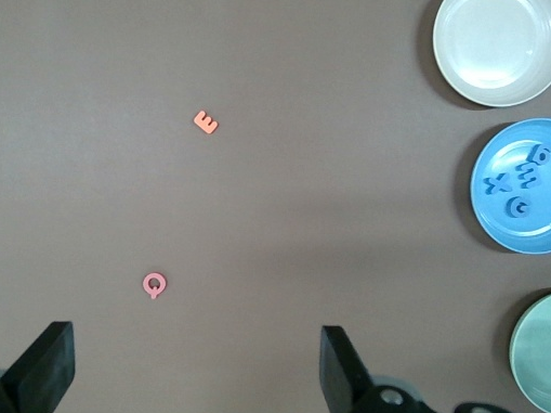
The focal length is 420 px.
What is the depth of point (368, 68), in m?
0.616
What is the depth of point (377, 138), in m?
0.622
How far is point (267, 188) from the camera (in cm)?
62.2
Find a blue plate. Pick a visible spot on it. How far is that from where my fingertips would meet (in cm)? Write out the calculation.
Where the fingertips would meet: at (197, 345), depth ≈ 16.4 cm
Blue plate: at (520, 170), depth ≈ 62.2 cm
Ahead = object depth - fingertip depth = 62.2 - 16.4 = 45.8 cm
Right of the fingertips ≈ 45.3 cm
Down from the fingertips ≈ -8.6 cm
Straight-line distance = √(ahead² + right² + down²) = √(45.8² + 45.3² + (-8.6)²) = 65.0 cm
